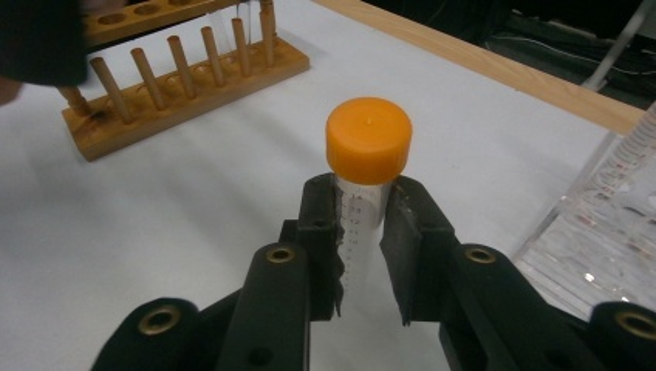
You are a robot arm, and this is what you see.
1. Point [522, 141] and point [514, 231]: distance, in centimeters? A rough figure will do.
Approx. 11 cm.
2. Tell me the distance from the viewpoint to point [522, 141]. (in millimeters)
Approx. 307 mm.
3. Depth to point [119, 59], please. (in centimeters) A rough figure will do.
Approx. 40 cm.
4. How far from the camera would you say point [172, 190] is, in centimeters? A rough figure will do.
Approx. 27 cm.
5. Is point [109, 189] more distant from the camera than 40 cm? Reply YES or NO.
NO.
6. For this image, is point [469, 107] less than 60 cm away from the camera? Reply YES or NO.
YES.
